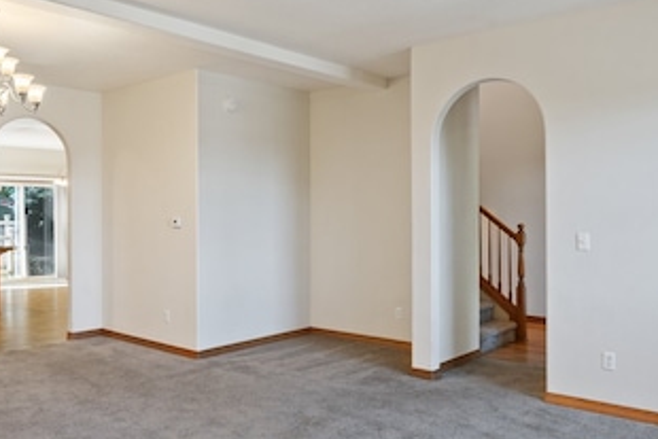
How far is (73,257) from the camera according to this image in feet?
21.5

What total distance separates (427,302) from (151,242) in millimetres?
2880

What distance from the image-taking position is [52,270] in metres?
13.0

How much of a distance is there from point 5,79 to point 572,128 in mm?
4129

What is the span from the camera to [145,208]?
6333mm

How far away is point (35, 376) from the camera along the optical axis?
508 cm

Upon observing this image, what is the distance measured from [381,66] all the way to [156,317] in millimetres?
3339

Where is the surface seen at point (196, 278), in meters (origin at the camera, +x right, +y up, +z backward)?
(-1.28, -0.56, -5.78)

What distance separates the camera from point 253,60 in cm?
511

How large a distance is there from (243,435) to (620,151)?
3.08 meters

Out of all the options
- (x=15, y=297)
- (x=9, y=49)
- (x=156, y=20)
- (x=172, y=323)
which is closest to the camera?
(x=156, y=20)

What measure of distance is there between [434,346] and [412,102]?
6.55 ft

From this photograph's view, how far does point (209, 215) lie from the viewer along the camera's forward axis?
19.3 ft

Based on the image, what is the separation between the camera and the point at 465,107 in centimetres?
581

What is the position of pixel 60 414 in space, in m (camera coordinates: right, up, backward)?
(-1.85, -1.34, -4.11)

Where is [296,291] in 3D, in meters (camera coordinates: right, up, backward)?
(-0.39, -0.80, -6.88)

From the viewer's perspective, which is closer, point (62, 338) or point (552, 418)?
point (552, 418)

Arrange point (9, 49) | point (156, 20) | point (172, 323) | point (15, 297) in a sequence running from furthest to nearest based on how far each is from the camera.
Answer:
point (15, 297)
point (172, 323)
point (9, 49)
point (156, 20)

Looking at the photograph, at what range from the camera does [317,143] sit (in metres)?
6.99

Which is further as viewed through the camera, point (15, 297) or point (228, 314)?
point (15, 297)

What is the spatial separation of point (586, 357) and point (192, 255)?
3.42 metres

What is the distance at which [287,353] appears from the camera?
603cm

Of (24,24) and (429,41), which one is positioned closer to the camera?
(24,24)
